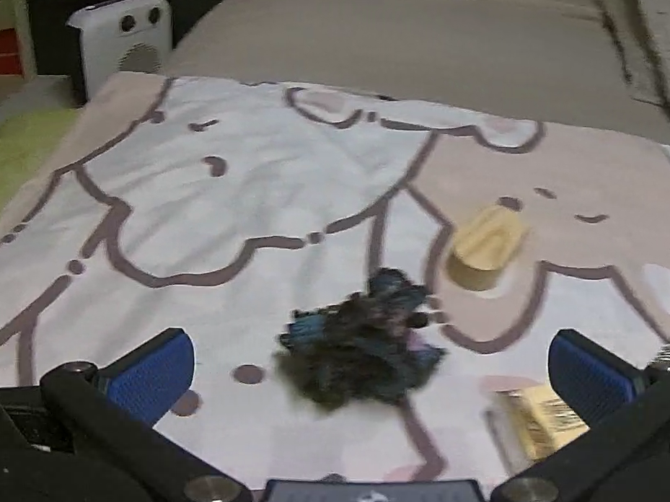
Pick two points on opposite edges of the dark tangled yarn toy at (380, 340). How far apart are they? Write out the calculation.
Physical size ~ 9.5 cm
Opposite edges: (294, 385), (429, 315)
Size in pixels = sqrt((429 - 294)**2 + (385 - 315)**2) = 152 px
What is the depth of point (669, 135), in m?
0.720
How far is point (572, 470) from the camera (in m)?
0.064
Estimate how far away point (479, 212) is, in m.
0.481
